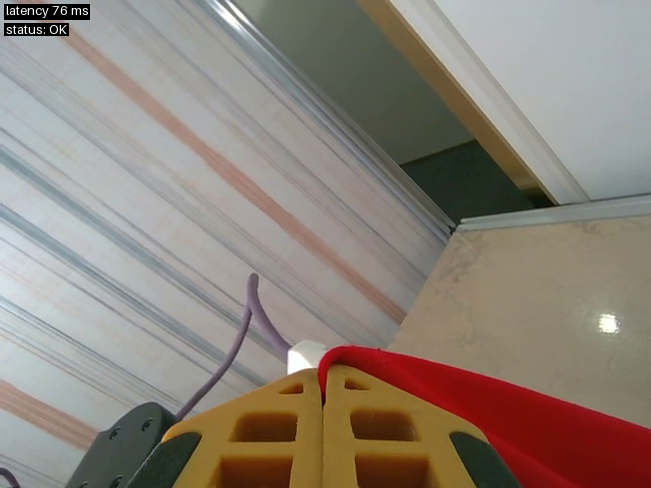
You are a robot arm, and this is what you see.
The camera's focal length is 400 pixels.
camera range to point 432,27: 66cm
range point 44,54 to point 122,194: 26cm
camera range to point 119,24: 72cm
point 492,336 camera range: 66cm
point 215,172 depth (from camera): 78cm
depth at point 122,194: 71cm
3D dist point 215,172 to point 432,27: 47cm
